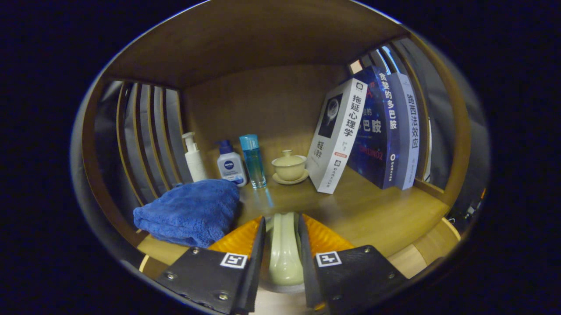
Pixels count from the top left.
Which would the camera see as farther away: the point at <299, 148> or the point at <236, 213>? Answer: The point at <299, 148>.
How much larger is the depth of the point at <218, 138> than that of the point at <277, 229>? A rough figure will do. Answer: 26 cm.
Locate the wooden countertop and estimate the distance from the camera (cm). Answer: <372, 210>, 18 cm
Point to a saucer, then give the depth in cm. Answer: <297, 181>, 31 cm
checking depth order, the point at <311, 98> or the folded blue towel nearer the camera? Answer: The folded blue towel.
